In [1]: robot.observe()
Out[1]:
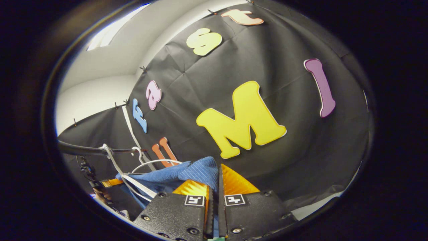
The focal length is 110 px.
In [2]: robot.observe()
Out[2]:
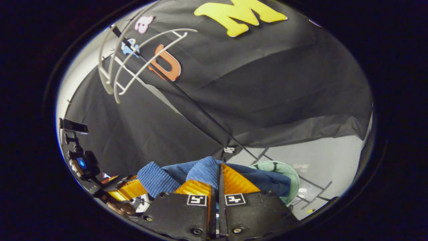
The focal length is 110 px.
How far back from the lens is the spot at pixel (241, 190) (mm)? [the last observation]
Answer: About 80 millimeters.
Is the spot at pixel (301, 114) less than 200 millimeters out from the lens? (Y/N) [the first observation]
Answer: N.
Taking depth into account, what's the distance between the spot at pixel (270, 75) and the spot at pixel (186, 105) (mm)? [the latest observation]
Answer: About 676 millimeters.
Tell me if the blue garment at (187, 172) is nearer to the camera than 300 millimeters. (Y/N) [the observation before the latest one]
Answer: Y.
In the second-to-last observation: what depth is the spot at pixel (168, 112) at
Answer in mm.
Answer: About 626 millimeters.
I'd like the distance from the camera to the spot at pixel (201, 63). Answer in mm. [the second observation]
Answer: About 497 millimeters.
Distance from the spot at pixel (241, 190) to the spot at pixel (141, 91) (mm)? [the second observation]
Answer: About 875 millimeters.
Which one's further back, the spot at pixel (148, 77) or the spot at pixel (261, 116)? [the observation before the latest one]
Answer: The spot at pixel (148, 77).
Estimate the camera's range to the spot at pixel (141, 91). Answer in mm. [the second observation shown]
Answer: About 640 millimeters.
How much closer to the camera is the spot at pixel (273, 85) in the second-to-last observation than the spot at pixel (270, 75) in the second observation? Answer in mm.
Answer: 91 millimeters.
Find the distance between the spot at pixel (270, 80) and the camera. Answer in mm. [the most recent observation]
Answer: About 456 millimeters.
